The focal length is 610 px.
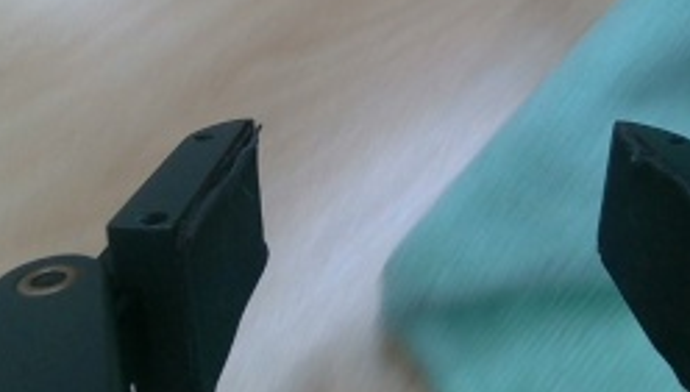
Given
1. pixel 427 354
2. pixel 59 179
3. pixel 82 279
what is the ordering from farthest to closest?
pixel 59 179 > pixel 427 354 > pixel 82 279

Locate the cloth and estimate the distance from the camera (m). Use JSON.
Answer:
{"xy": [543, 254], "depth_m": 0.161}

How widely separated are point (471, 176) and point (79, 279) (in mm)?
120

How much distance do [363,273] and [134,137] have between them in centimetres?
8.2

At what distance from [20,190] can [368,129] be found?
0.337ft

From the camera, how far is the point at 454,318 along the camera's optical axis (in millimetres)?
159

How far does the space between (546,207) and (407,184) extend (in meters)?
0.04

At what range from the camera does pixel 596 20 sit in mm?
205

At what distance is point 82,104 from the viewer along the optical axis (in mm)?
194

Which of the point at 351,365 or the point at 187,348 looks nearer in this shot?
the point at 187,348

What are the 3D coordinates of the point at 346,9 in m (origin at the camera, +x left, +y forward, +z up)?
(-0.001, 0.209, 0.065)

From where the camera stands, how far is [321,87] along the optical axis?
19.5 cm

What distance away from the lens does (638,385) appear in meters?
0.15

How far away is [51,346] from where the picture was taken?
6.5cm

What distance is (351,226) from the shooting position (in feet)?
0.57

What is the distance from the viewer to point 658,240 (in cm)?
8.8

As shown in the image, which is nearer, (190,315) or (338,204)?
(190,315)

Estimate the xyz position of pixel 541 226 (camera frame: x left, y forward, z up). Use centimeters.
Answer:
(-5.5, 16.5, -0.9)
